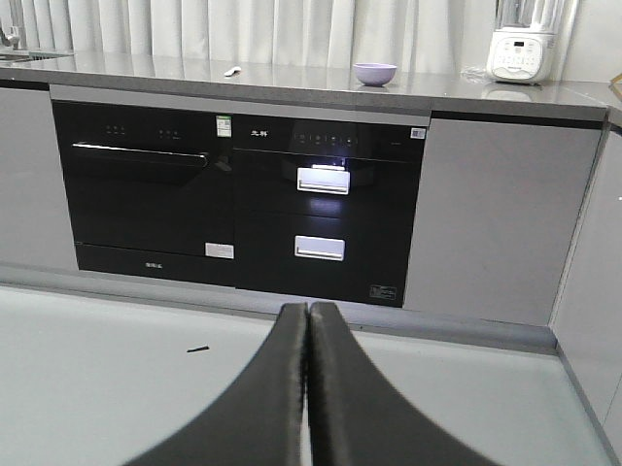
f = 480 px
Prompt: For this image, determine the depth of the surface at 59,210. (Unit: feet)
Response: 5.5 ft

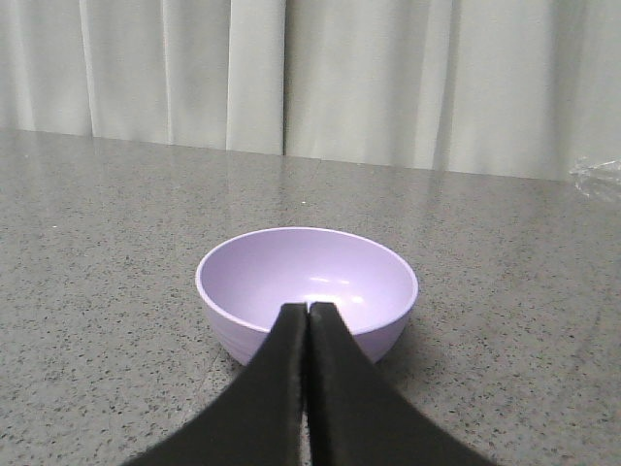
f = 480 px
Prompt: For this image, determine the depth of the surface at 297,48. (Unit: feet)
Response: 2.4 ft

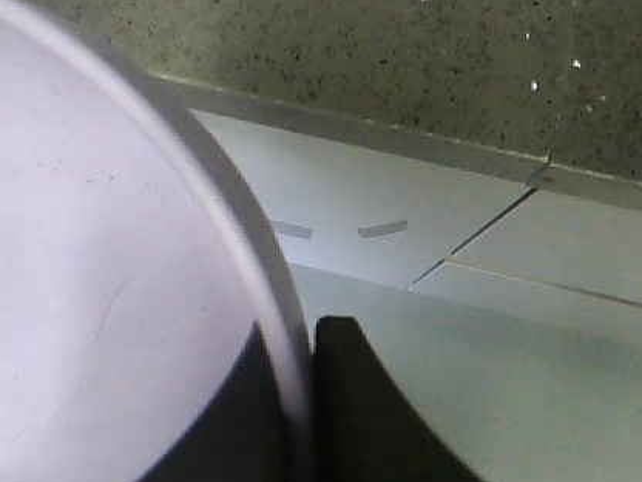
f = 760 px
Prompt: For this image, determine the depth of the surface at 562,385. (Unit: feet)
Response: 3.9 ft

